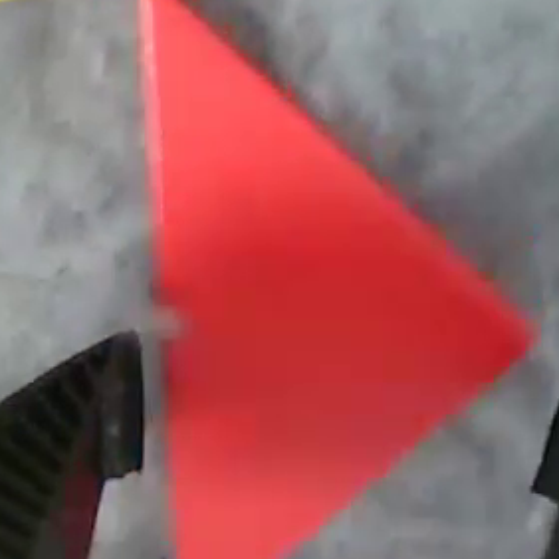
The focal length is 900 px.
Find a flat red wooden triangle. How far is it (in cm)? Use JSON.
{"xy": [304, 304], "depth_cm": 11.7}
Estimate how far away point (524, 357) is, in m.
0.127
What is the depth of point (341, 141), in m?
0.114
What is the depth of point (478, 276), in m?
0.120
